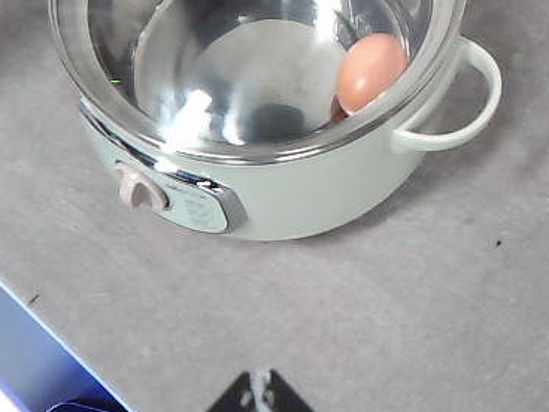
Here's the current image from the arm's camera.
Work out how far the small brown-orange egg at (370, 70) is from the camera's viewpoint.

17.5 inches

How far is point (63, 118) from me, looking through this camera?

21.2 inches

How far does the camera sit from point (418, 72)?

14.8 inches

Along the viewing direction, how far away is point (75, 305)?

18.7 inches

